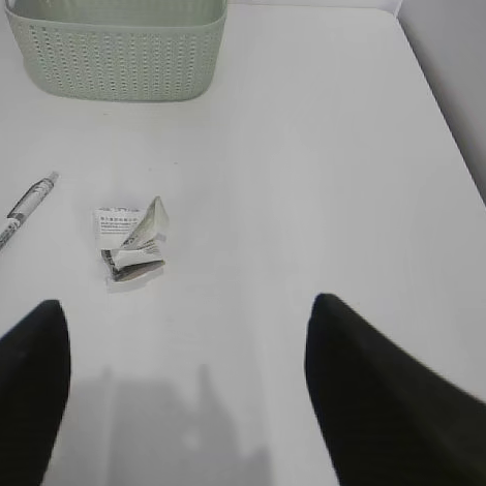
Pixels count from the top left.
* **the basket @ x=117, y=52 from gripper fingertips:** 40.3 cm
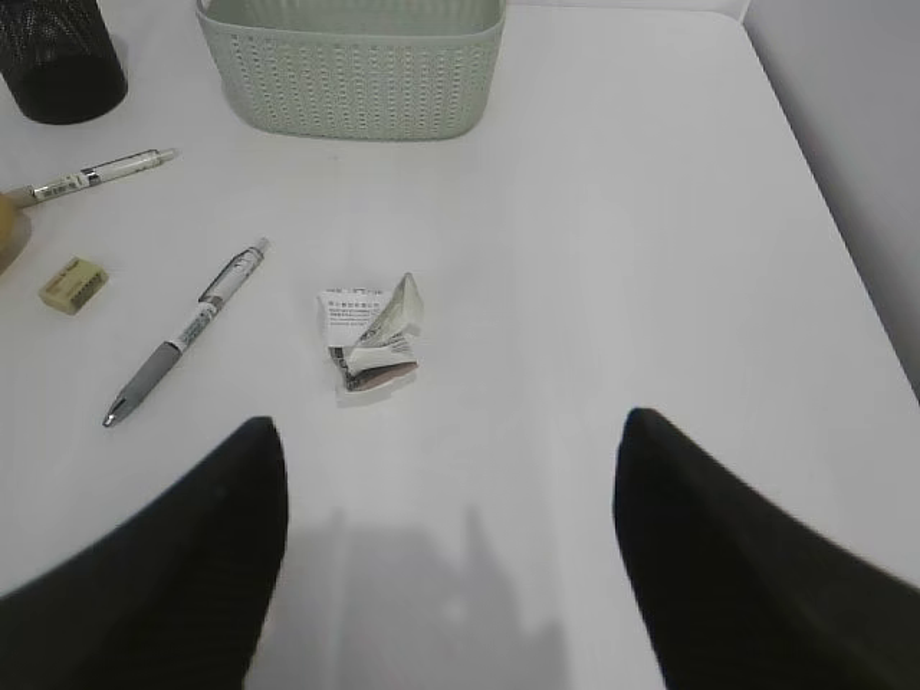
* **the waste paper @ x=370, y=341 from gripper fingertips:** 27.8 cm
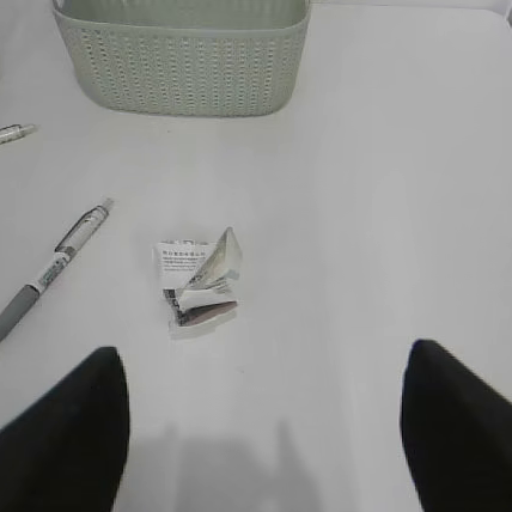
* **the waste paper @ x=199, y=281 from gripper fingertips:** 27.8 cm
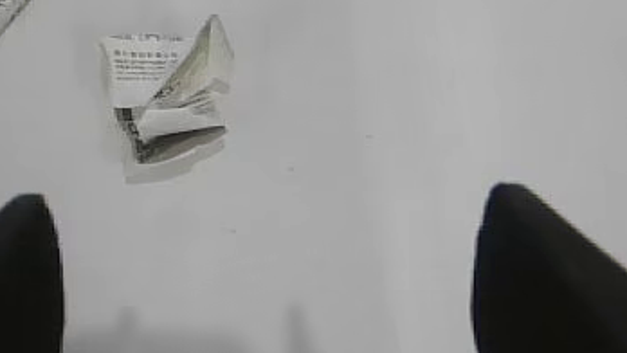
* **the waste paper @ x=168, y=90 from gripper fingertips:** 27.6 cm
